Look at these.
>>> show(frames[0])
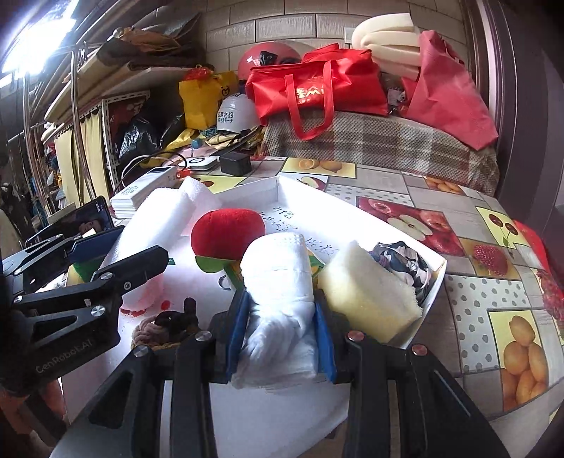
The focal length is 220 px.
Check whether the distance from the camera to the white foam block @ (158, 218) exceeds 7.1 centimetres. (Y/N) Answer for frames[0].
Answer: Y.
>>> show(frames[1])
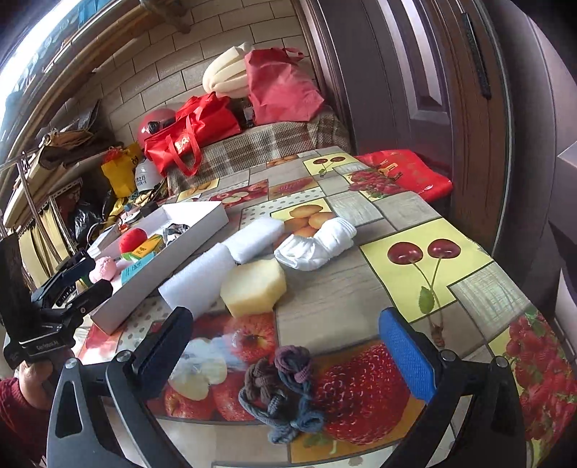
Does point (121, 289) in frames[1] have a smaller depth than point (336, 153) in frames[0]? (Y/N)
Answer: Y.
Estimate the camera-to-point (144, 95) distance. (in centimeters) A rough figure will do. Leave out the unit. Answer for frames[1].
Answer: 85
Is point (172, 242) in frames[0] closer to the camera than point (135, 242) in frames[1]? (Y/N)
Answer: Y.
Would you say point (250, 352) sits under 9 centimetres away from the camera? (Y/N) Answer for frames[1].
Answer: N.
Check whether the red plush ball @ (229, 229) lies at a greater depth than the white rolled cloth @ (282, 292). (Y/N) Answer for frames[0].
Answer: Y.
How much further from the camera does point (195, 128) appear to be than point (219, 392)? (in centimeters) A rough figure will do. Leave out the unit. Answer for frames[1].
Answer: 55
